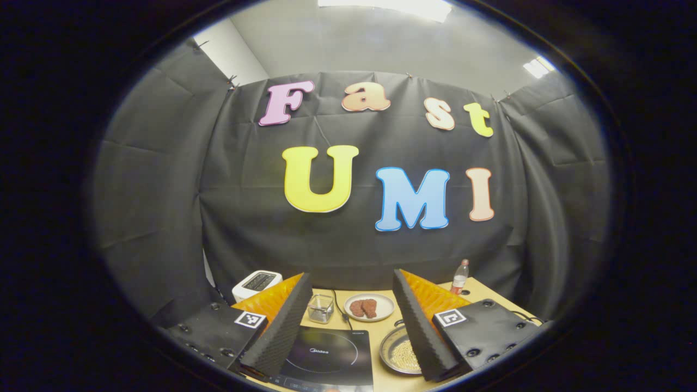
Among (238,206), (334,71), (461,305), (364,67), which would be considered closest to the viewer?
(461,305)

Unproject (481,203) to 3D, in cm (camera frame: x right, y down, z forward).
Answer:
(70.7, 3.8, 71.8)

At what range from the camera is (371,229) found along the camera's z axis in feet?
2.471

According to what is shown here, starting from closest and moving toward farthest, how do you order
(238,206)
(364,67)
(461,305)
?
(461,305) < (238,206) < (364,67)

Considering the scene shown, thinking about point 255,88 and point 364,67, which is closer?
point 255,88

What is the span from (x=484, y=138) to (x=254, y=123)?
136.6 cm

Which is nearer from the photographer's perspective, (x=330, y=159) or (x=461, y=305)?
(x=461, y=305)

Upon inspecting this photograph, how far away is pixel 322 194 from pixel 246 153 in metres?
0.476

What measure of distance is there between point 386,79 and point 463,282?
4.328ft

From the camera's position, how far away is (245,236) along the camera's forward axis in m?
0.737

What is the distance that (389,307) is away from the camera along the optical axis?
1.884 feet

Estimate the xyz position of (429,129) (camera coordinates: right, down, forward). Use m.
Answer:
(0.428, -0.408, 0.779)

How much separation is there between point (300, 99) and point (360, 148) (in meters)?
0.499

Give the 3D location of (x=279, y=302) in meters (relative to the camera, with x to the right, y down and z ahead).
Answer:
(-0.047, 0.082, 0.090)

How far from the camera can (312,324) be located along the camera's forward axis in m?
0.470

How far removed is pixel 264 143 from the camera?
0.767 m

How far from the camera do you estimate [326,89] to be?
0.819 m

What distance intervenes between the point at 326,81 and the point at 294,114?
13.36 inches

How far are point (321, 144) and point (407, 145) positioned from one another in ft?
1.381

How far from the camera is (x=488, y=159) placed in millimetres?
750

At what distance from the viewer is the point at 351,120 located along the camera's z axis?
794 millimetres

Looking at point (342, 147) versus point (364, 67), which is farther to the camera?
point (364, 67)

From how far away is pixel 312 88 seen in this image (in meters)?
0.813
